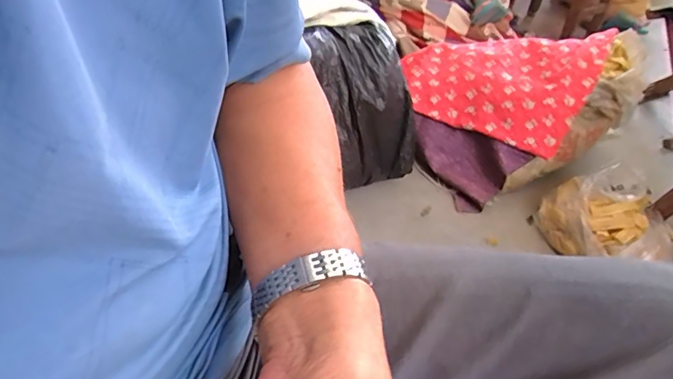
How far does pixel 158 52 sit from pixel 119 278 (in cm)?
9.7

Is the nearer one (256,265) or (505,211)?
(256,265)

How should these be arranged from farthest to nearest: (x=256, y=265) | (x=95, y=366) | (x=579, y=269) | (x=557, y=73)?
(x=557, y=73) > (x=579, y=269) > (x=256, y=265) > (x=95, y=366)

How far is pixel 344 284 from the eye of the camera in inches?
9.17

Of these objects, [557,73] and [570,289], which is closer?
[570,289]

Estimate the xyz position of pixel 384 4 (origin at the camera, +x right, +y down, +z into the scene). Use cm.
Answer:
(15.3, -59.5, 158.6)

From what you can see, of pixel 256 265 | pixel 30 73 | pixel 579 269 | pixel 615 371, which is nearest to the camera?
pixel 30 73

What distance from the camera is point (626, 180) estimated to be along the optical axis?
1.115m

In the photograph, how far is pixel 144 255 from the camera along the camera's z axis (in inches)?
8.22

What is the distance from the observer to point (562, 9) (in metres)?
2.043

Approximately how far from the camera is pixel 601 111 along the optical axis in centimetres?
112.6

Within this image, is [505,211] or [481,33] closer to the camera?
[505,211]

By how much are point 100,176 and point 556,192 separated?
1.121m

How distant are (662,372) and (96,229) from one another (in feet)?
1.075

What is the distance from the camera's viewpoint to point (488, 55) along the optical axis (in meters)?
1.198

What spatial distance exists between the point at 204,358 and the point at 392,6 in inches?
58.63

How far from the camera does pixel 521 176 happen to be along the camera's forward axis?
3.723ft

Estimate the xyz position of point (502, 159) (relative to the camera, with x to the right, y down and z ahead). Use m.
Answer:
(0.367, -0.064, 1.077)

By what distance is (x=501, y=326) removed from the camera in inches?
12.46

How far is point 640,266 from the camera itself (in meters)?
0.337

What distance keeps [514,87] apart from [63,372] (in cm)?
108.5

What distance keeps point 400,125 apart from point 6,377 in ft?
2.987

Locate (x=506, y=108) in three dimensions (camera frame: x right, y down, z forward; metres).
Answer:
(0.377, -0.177, 1.085)
